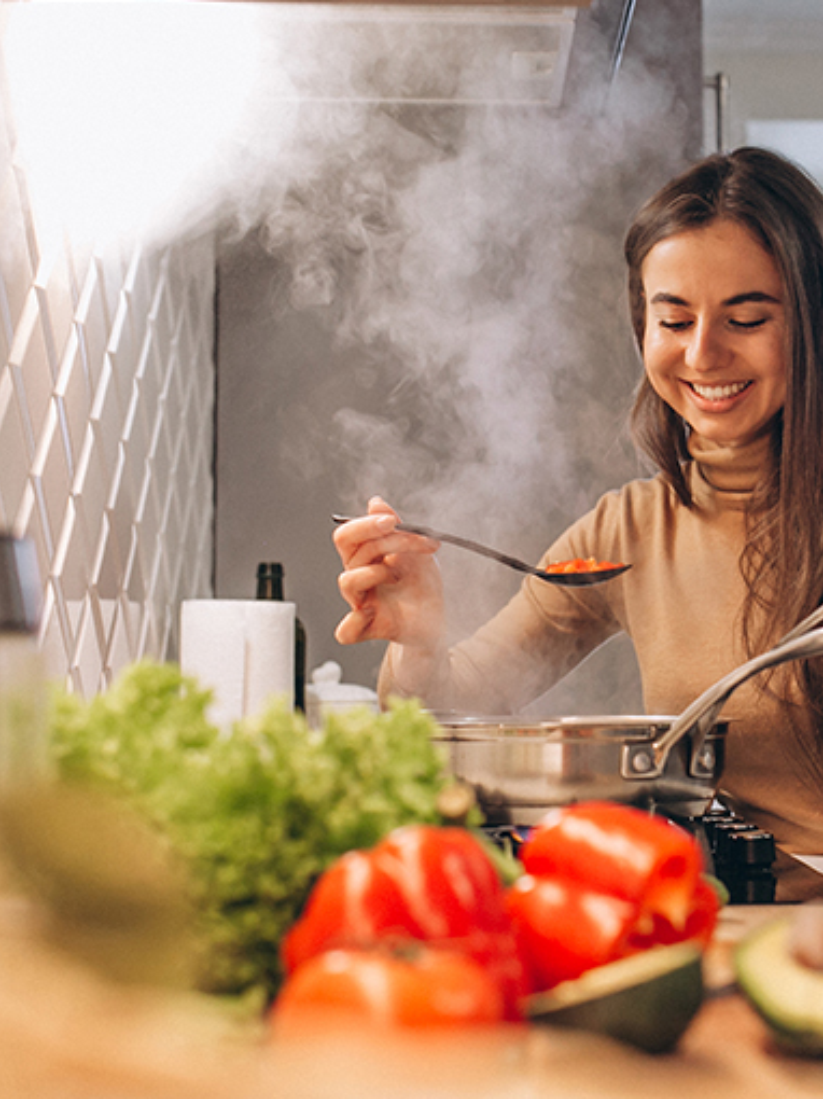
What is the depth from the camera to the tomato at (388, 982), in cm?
48.0
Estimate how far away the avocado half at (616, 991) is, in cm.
52.6
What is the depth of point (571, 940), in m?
0.607
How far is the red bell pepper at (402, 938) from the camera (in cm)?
56.2
